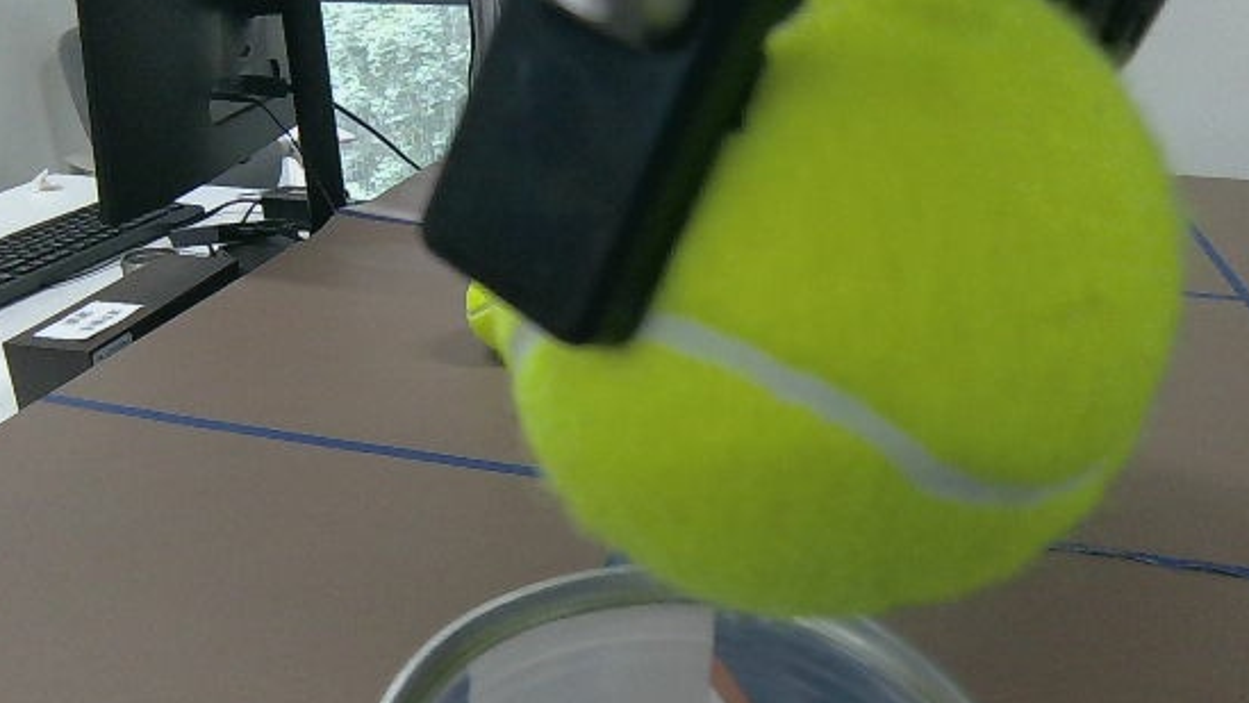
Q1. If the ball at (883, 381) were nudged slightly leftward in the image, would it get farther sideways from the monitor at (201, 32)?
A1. no

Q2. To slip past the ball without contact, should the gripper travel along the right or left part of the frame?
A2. left

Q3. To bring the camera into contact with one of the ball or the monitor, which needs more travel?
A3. the monitor

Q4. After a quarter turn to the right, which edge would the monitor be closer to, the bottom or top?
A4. top

